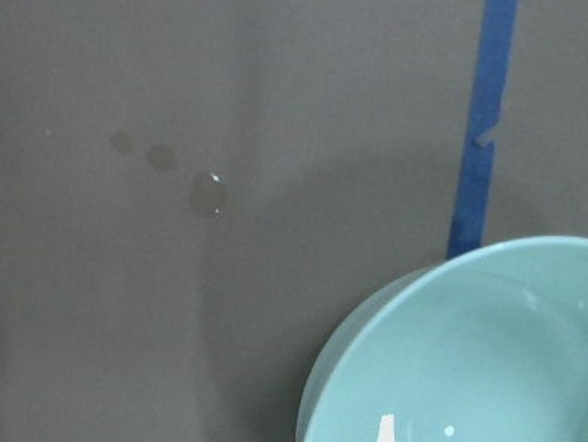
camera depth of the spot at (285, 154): 0.196 metres.
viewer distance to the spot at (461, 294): 0.202 metres.
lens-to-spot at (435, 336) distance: 0.205 metres.
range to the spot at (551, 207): 0.214 metres.
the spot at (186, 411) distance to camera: 0.194 metres.
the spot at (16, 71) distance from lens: 0.180 metres.
